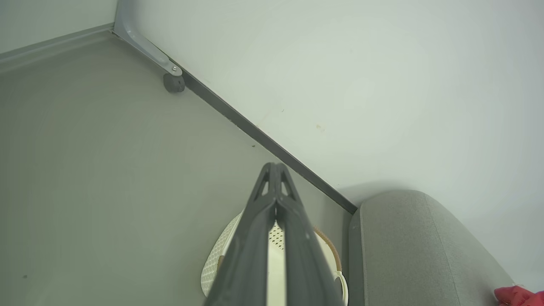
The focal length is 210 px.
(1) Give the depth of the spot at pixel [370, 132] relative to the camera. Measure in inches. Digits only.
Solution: 25.0
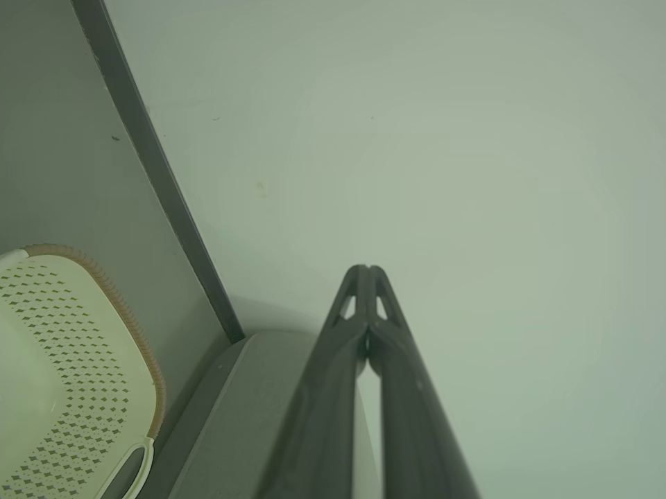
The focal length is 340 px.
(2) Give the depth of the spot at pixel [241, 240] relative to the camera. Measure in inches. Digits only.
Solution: 27.6
